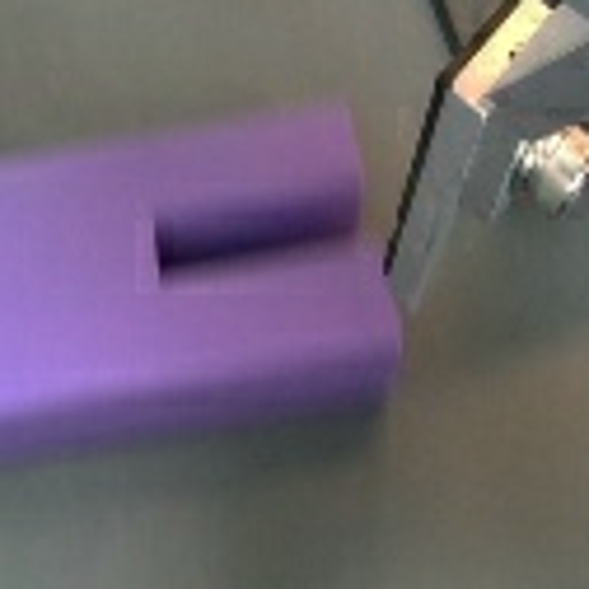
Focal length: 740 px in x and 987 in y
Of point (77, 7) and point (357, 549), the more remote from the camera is point (77, 7).
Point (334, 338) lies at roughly 16 centimeters from the camera.
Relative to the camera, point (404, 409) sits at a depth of 17 centimeters.
